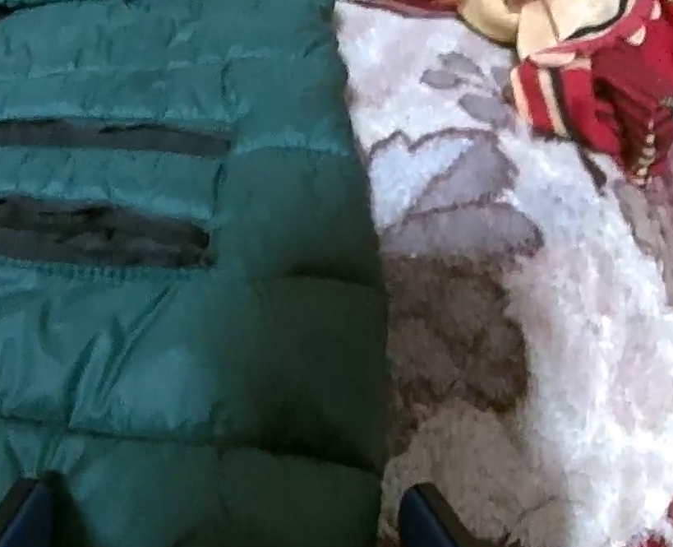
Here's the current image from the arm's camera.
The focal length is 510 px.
Which of these two is further from the camera: the surface at (294, 82), the surface at (614, 126)? Reply in plain English.
=> Between the surface at (614, 126) and the surface at (294, 82), the one that lies farther from the camera is the surface at (614, 126).
Say whether the surface at (12, 176) is located less than 10 inches from the camera that shot this. (Y/N)
=> Y
Could you work out the distance between the surface at (12, 176) and the surface at (95, 481)? Reply in plain English.
=> The 3D distance between the surface at (12, 176) and the surface at (95, 481) comes to 4.4 inches.
